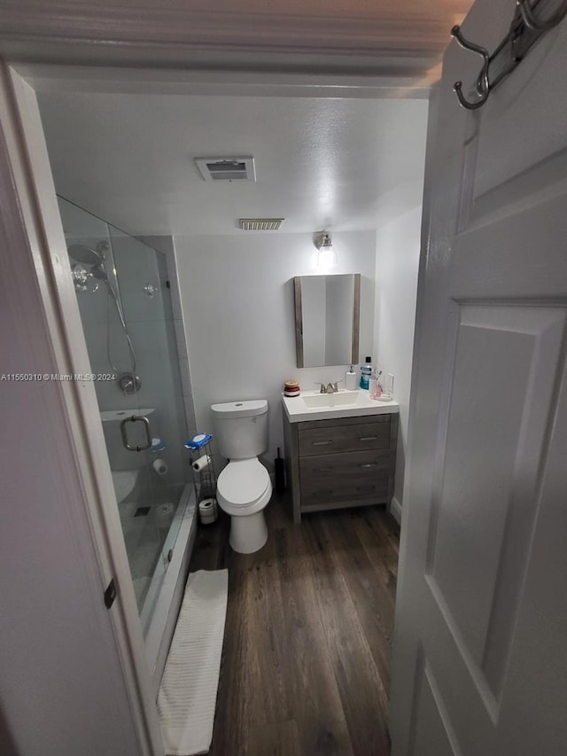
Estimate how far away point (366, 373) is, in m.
2.20
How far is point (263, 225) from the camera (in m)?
1.70
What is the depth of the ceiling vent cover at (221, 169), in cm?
102.1
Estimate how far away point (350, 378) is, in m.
2.22
